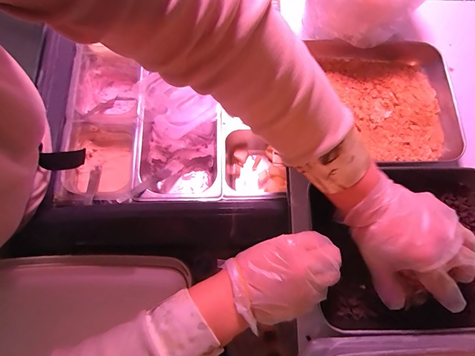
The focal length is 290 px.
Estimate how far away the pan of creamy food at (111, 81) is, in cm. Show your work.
Opposite edges: (90, 45), (90, 118)
Actual size ≈ 17.8 cm
Size in the image = 118 − 45 = 73 px
Depth = focal length × actual size / size in the image = 290 × 17.8 / 73 = 70.7 cm
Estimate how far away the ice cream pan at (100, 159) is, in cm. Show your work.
Opposite edges: (97, 114), (97, 200)
Actual size ≈ 19.2 cm
Size in the image = 200 − 114 = 86 px
Depth = focal length × actual size / size in the image = 290 × 19.2 / 86 = 64.7 cm
